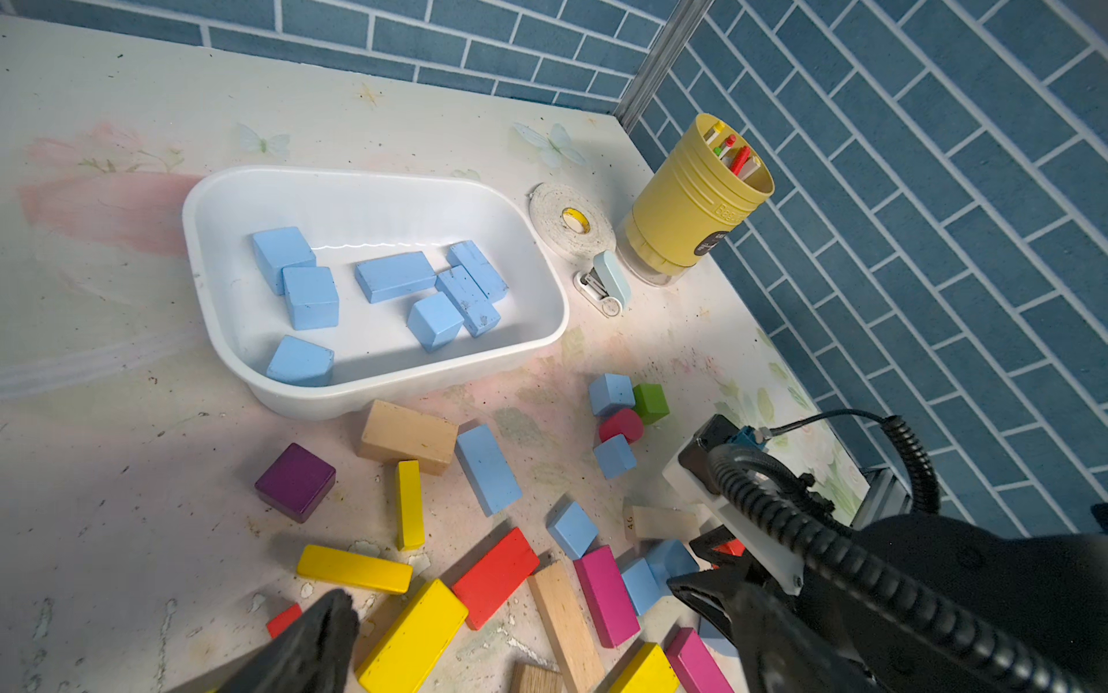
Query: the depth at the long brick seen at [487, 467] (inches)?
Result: 11.4
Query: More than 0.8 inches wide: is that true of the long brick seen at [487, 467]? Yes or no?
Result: Yes
